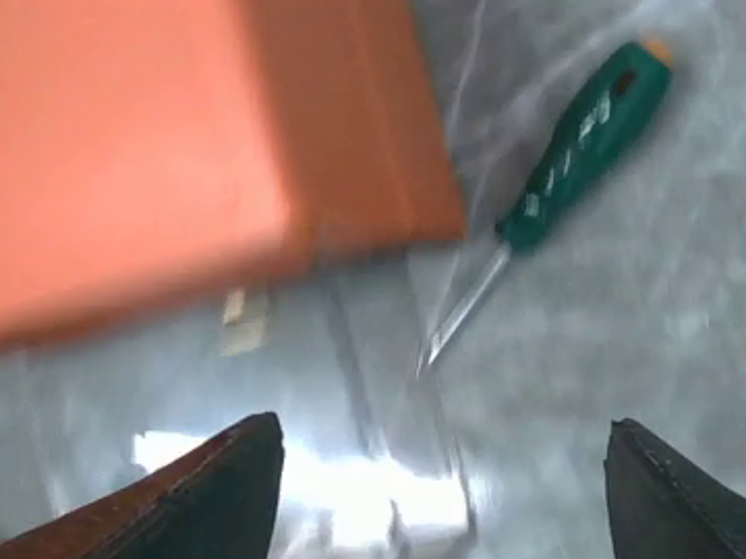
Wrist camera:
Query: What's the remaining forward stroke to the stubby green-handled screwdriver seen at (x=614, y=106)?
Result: 15.9 centimeters
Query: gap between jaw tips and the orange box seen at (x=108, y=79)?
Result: 12.3 centimeters
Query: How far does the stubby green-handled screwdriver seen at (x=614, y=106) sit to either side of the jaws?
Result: 5.5 centimeters to the right
